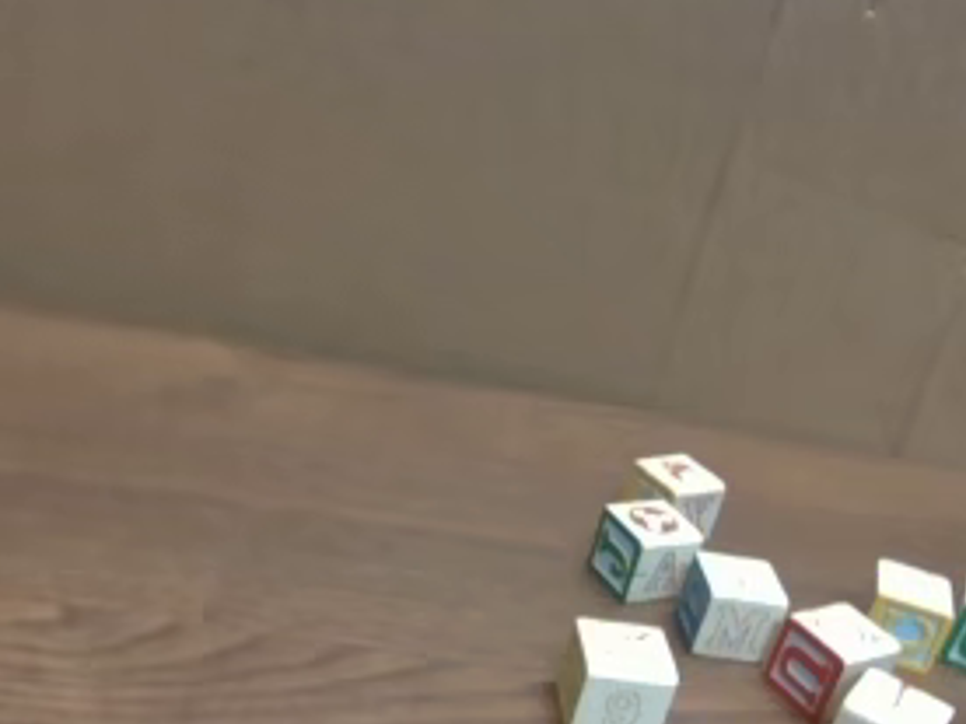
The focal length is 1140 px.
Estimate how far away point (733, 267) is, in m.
0.590
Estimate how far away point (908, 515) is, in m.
0.572
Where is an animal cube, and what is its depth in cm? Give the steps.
Pixel: (617, 673)
Endpoints: (558, 676), (673, 689)
Apparent size = √((673 - 558)² + (689 - 676)²) = 116 px
Real size ≈ 3.8 cm
Depth = focal length × real size / apparent size = 1140 × 3.8 / 116 = 37.3 cm
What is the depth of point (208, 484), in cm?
47.5
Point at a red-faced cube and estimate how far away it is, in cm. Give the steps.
Pixel: (834, 645)
Endpoints: (787, 701), (864, 616)
Apparent size = √((864 - 787)² + (701 - 616)²) = 115 px
Real size ≈ 4.1 cm
Depth = focal length × real size / apparent size = 1140 × 4.1 / 115 = 40.6 cm
